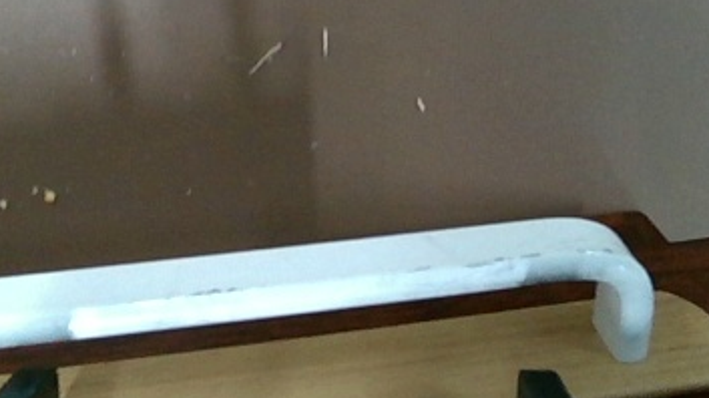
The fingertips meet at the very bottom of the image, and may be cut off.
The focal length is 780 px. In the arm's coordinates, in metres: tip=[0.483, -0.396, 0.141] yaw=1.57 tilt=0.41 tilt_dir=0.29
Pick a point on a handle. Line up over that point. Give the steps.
Handle: pixel (318, 278)
Spot straight below the gripper: (261, 81)
Error right in the picture ~ 0.008 m
Error up in the picture ~ 0.017 m, after correcting for the viewing angle (in raw pixels, the point is below the landing spot)
Picture right, in the arm's axes = (cos(yaw), sin(yaw)) = (cos(1.57), sin(1.57)) = (0.001, 1.000)
Picture up, in the arm's axes = (-sin(yaw), cos(yaw)) = (-1.000, 0.001)
Move = error right * picture right + error up * picture up = 0.008 * (0.001, 1.000) + 0.017 * (-1.000, 0.001) = (-0.017, 0.008) m
Goal = tip + move = (0.483, -0.396) + (-0.017, 0.008) = (0.466, -0.388) m
Length of the move = sqrt((-0.017)**2 + 0.008**2) = 0.019 m
Lined up already (within 0.02 m)? 0.019 < 0.02, so yes
